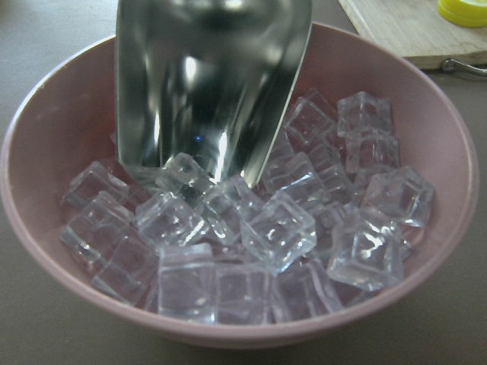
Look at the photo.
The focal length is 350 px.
Is the bowl at (62, 127) to the left or right of the scoop at (207, 68) in the image?
Options: right | left
left
Is the ice at (399, 193) more than 6 centimetres in width?
Options: Yes | No
No
Which way across the photo must the ice at (399, 193) be dragged so that it reaches the scoop at (207, 68)? Answer right or left.
Options: right | left
left
Considering only the image's vertical axis, to reach the scoop at (207, 68), which way does the ice at (399, 193) need to move?
Options: down | up
up
Judging by the image, which way, down or up, should the scoop at (207, 68) go to reach the bowl at (62, 127)?
Options: down | up
down
